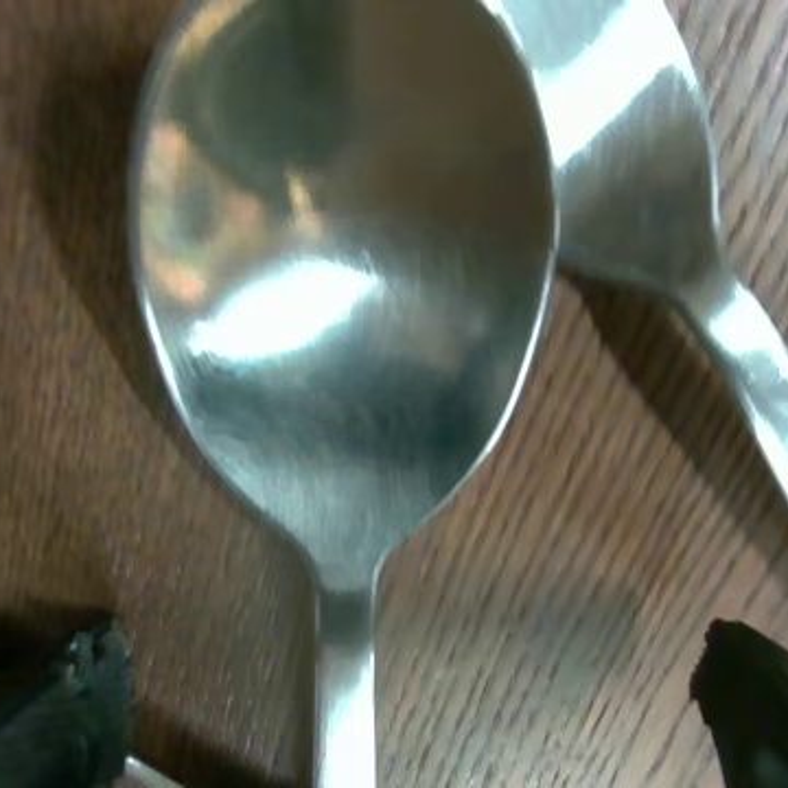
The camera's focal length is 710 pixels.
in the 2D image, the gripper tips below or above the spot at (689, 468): below
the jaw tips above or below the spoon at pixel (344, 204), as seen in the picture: below
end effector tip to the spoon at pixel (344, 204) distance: 5.8 cm
